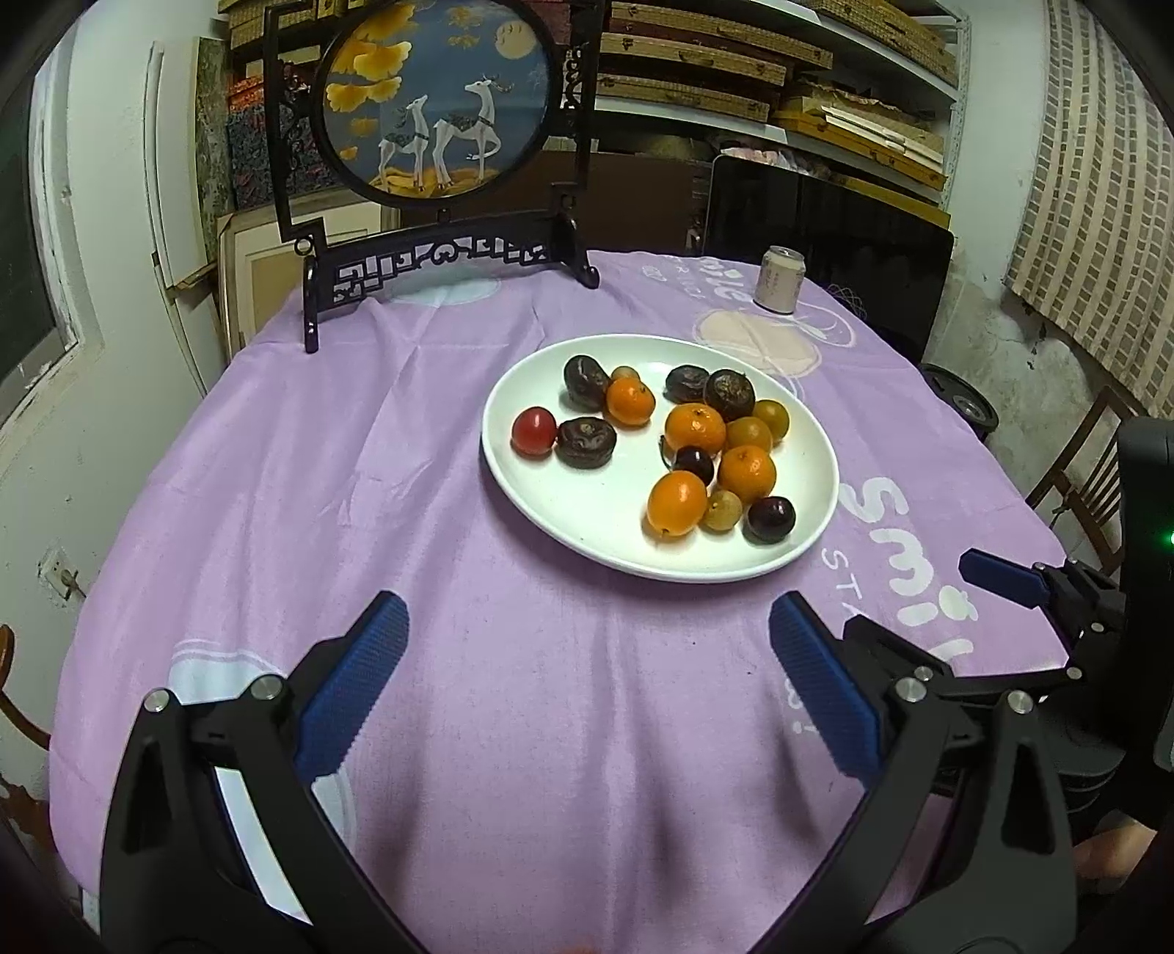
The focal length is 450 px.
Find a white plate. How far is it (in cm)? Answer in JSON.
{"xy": [593, 511], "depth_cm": 28.1}
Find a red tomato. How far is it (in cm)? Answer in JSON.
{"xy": [536, 428], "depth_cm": 29.5}
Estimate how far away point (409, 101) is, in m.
0.35
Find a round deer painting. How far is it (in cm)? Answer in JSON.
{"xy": [434, 97], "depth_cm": 36.2}
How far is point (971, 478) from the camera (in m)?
0.34
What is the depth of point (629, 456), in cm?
32.2
